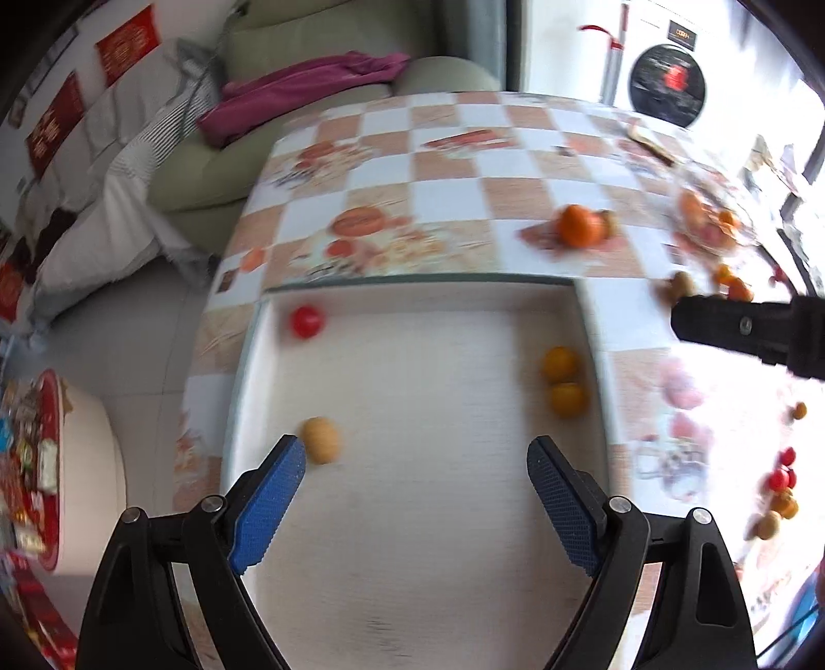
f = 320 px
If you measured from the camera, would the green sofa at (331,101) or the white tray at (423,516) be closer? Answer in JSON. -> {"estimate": "white tray"}
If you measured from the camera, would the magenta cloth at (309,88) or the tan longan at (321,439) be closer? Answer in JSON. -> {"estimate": "tan longan"}
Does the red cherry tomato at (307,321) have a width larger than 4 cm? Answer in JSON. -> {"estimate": false}
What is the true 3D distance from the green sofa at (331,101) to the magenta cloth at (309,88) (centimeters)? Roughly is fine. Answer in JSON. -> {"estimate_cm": 8}
